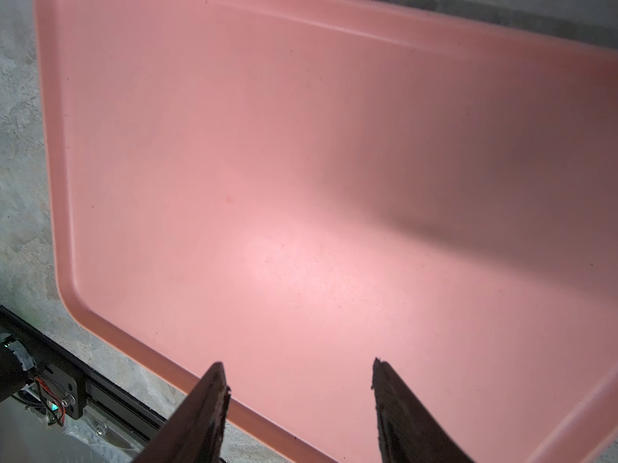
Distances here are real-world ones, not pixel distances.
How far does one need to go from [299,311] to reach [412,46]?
0.149 m

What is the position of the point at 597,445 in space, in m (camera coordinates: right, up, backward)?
(0.148, -0.103, -0.144)

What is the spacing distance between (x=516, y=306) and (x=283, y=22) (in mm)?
180

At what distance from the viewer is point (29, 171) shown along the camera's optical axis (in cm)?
21.6

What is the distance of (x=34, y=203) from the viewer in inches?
8.88

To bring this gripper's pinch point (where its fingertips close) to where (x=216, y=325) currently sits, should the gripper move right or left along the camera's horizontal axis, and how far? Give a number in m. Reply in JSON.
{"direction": "left", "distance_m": 0.066}

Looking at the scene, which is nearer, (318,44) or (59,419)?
(318,44)

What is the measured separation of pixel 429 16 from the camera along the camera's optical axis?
11.6 cm

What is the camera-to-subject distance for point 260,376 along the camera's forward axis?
7.85 inches

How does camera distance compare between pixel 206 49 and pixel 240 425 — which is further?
pixel 240 425

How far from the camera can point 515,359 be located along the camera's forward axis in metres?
0.146

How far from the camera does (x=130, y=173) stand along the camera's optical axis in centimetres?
18.3

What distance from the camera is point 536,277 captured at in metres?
0.133

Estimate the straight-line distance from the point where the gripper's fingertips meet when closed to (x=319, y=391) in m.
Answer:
0.109

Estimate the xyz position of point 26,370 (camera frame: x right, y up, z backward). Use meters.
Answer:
(-0.323, -0.148, -0.278)

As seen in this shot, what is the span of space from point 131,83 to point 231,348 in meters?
0.189

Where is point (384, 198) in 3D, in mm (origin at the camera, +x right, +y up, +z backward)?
(40, 16, -142)

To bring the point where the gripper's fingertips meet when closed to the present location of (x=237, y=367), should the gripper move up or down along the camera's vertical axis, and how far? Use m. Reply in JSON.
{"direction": "down", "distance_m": 0.050}

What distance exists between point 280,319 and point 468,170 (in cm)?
13.7

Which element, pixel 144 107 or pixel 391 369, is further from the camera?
pixel 144 107

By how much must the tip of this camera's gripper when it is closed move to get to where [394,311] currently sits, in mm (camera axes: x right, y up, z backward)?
(55, 6, -61)

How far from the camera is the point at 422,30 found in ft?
0.386

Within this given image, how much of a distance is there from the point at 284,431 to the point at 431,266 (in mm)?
167

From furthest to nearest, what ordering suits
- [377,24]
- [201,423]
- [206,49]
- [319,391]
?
[319,391], [206,49], [377,24], [201,423]

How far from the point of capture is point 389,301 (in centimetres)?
15.6

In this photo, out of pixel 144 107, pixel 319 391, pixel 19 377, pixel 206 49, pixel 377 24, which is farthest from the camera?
pixel 19 377

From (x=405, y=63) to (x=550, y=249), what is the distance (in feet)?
0.348
